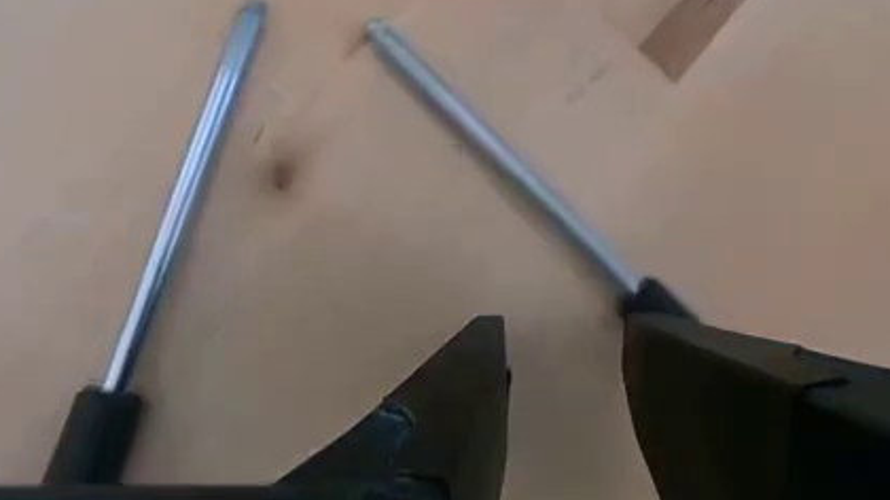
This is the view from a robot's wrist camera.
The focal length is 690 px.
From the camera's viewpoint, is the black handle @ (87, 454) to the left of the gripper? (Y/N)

Y

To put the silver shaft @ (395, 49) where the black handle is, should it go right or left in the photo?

Left

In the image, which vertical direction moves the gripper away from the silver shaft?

Down

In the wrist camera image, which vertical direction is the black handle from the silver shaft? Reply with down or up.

Down

